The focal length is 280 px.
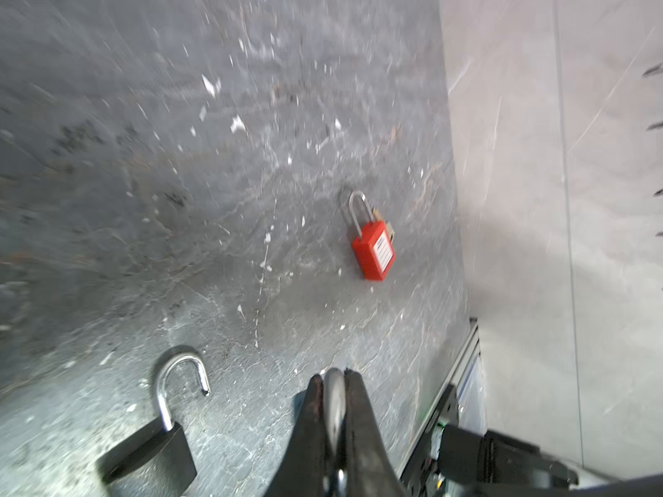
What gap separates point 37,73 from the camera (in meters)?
0.112

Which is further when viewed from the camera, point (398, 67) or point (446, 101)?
point (446, 101)

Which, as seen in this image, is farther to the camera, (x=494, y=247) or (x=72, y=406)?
(x=494, y=247)

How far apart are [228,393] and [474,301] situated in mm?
616

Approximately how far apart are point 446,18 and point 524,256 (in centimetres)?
49.4

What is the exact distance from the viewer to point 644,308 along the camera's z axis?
1.537 ft

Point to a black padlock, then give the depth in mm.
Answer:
(155, 451), 134 mm

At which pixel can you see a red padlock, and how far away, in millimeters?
(372,250), 267 millimeters

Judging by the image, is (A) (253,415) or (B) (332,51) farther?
(B) (332,51)

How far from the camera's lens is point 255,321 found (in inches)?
7.43

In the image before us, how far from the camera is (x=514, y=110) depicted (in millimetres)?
526

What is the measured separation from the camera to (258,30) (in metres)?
0.194

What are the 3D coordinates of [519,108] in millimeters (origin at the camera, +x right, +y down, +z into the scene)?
(365, -255, 521)

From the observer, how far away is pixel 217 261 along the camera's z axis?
16.9 centimetres

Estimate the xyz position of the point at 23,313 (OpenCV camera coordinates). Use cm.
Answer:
(-11.7, 2.3, 11.0)

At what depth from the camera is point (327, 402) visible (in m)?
0.080

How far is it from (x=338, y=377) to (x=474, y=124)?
64.0 centimetres

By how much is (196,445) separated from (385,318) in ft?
0.709

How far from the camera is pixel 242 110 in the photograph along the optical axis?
0.600 ft
